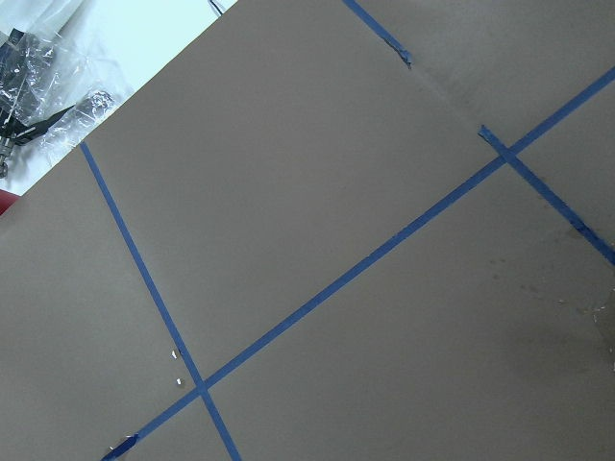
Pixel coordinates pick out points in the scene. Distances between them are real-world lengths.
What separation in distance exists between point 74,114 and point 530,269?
73.9cm

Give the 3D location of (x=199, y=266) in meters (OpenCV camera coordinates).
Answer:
(-0.128, 0.039, 0.527)

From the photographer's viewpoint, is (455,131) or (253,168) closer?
(455,131)

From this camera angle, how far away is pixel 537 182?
16.56 inches

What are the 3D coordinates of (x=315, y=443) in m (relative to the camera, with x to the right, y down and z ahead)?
(0.007, 0.205, 0.436)

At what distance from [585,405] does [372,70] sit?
1.279 ft

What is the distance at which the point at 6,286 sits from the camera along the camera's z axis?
24.71 inches

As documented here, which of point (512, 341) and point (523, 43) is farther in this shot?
point (523, 43)

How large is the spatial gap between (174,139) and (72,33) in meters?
0.487

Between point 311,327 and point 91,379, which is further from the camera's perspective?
point 91,379

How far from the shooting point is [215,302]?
1.668ft

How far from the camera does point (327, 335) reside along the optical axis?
0.456 meters

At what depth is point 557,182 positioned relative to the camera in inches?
16.33

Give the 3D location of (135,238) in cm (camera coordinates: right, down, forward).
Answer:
(-21.9, 0.7, 56.8)

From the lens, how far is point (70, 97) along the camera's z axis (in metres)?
0.781

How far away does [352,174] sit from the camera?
1.599ft

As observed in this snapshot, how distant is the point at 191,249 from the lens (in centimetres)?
53.6

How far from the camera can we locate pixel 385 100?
1.622ft

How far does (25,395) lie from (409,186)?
1.788 ft

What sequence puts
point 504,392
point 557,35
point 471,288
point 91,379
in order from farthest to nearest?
point 91,379 > point 557,35 > point 471,288 > point 504,392

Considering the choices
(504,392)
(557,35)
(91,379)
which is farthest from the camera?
(91,379)

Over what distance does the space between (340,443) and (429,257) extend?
7.79 inches

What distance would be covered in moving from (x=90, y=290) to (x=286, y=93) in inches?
13.88
